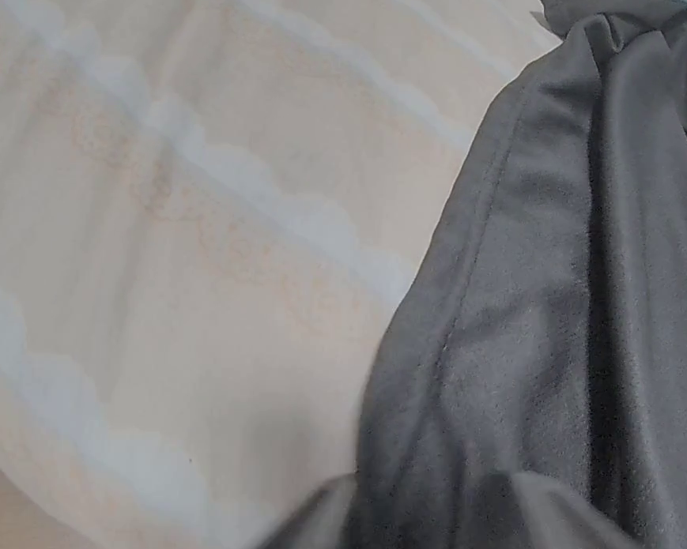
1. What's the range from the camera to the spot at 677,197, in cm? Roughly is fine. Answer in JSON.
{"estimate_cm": 18}
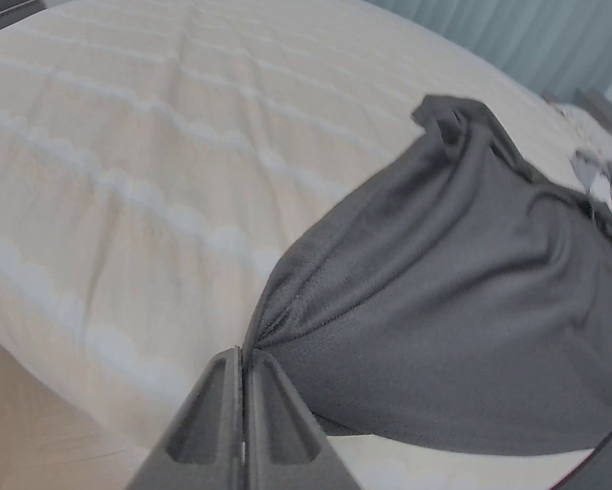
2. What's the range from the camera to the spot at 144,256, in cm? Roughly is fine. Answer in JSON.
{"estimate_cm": 12}
